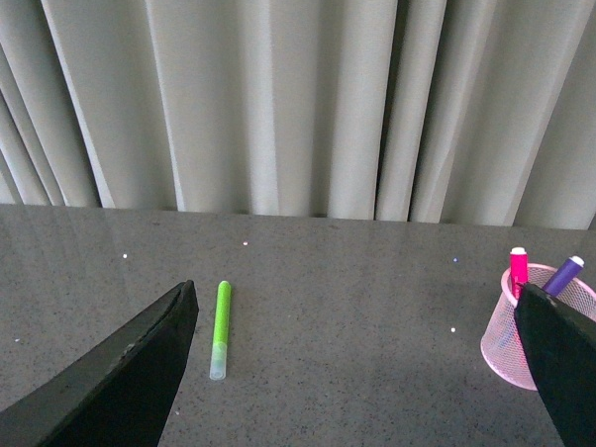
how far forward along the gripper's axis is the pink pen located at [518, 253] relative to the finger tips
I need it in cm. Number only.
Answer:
22.6
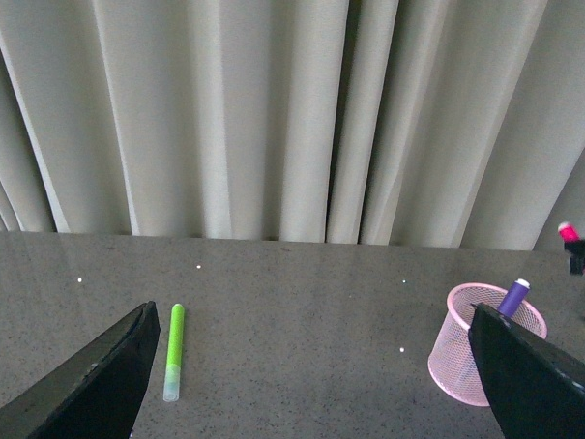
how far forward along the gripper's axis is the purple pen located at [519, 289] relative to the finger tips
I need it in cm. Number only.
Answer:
23.1
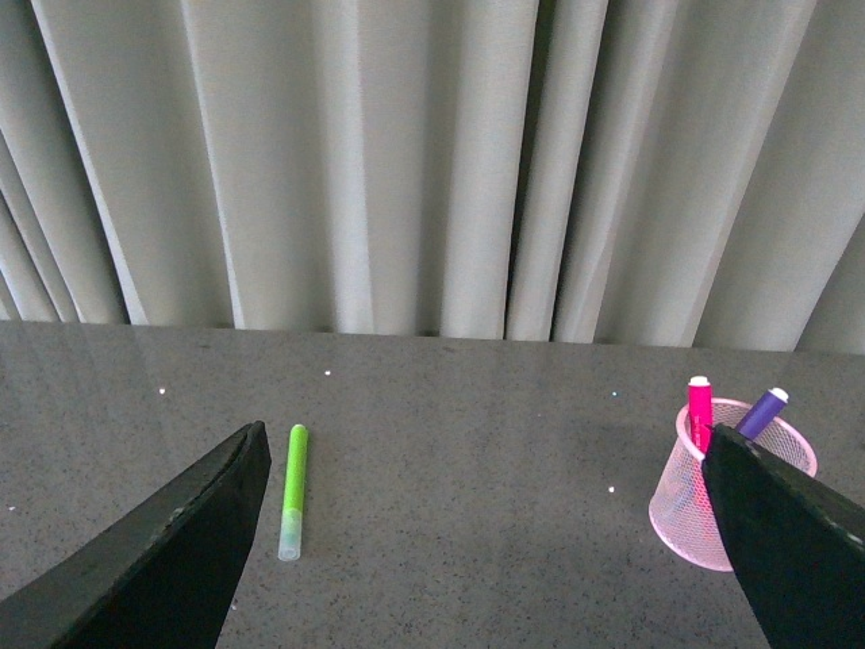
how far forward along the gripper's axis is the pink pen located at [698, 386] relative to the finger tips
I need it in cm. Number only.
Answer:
22.0
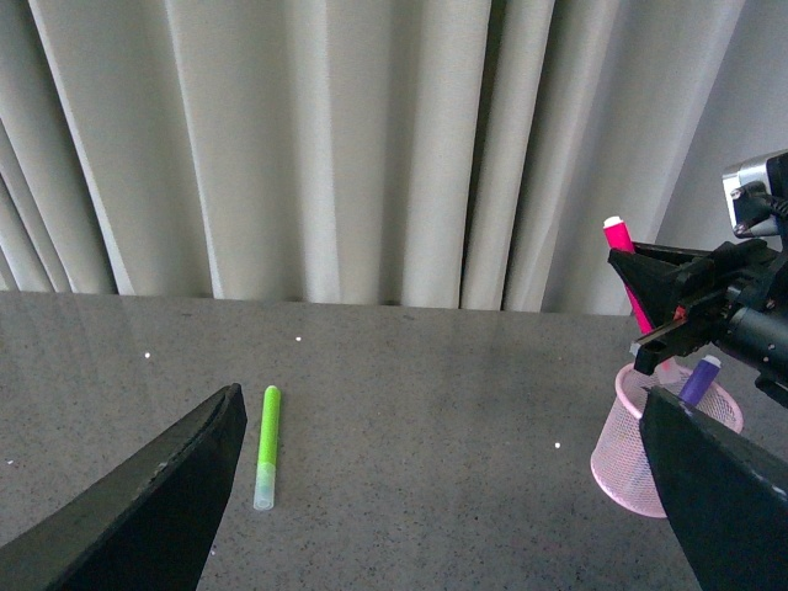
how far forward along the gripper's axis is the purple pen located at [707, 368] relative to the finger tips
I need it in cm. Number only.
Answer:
23.0
